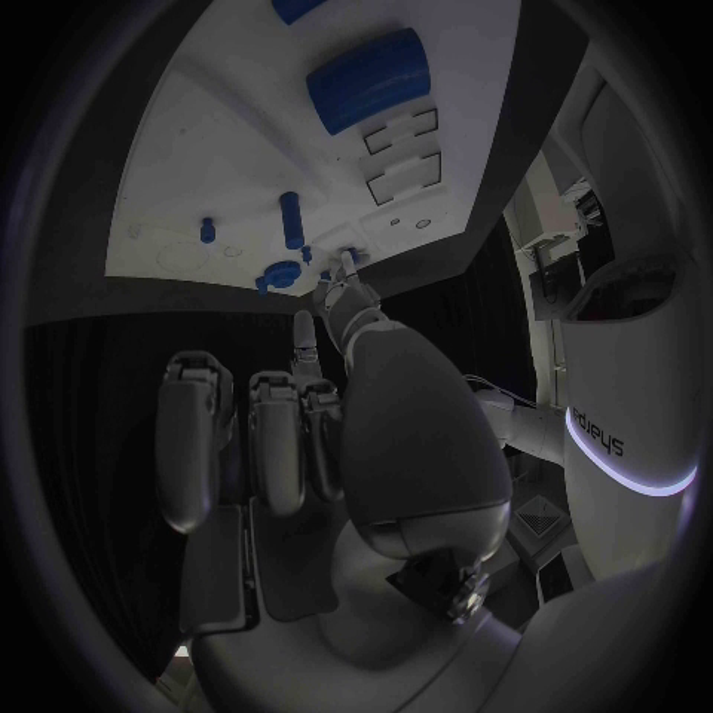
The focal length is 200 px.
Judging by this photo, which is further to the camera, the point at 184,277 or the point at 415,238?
the point at 415,238

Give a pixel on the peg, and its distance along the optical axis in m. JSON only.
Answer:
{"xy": [290, 219], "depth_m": 0.148}

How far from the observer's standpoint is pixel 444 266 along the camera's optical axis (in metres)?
0.54

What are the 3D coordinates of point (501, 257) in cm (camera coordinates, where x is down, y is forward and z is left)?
(-51.0, 103.0, -98.5)

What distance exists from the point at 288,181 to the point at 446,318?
4.048 ft

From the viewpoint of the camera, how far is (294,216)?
149 millimetres

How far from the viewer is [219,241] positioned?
0.18m

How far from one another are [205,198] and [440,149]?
0.642 feet

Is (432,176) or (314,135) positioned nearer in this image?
(314,135)

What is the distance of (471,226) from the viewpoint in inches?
11.99

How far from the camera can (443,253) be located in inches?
16.85

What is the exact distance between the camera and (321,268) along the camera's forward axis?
36.1 centimetres

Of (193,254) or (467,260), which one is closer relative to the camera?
(193,254)

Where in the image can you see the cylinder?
(367, 77)

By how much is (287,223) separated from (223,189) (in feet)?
0.19

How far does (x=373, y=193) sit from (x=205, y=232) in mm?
154

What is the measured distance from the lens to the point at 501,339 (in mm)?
1080

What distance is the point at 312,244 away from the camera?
0.27 m

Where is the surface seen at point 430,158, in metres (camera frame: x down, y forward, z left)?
(-0.134, 0.131, -0.068)
